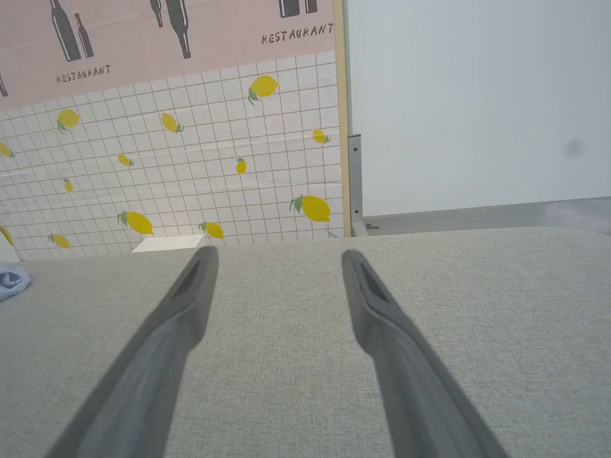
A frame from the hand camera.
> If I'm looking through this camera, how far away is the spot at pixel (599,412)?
Approx. 21.3 centimeters
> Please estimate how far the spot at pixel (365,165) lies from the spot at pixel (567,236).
Approx. 70.1 centimeters
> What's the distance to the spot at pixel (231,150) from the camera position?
Approx. 88.3 centimeters
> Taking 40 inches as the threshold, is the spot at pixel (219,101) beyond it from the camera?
No
